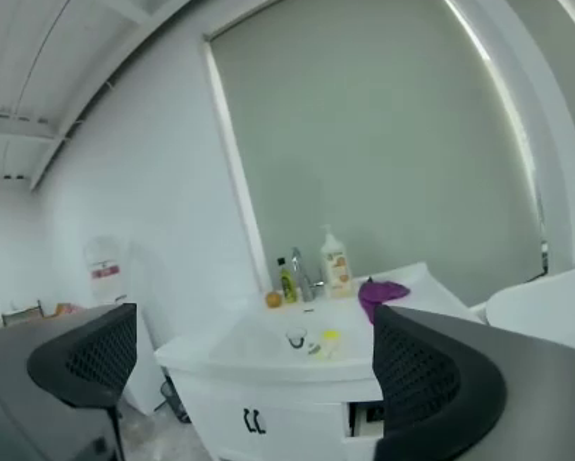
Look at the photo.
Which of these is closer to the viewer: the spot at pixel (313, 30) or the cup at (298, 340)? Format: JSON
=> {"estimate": "cup at (298, 340)"}
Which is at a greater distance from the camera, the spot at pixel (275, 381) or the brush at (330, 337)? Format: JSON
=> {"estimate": "brush at (330, 337)"}
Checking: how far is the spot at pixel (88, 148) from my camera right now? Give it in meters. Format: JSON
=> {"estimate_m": 1.375}
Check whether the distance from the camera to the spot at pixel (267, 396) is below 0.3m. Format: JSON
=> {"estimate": false}
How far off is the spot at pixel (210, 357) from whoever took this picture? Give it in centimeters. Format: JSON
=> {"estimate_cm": 68.4}
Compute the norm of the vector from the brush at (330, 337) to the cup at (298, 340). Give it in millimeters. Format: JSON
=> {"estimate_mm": 151}
